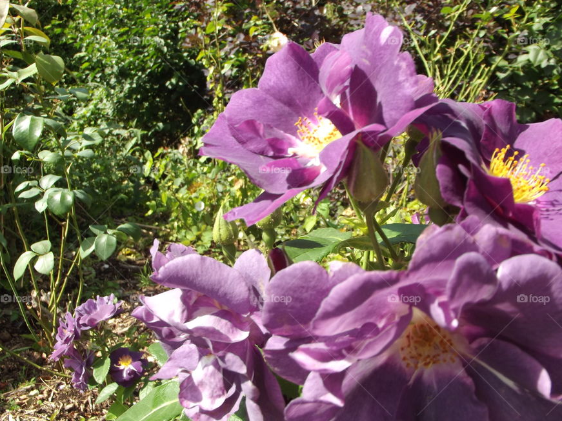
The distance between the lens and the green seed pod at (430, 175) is 194 millimeters.
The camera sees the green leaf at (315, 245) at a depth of 288 millimeters.
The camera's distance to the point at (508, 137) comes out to 223 millimeters.
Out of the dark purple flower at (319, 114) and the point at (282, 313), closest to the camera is the point at (282, 313).
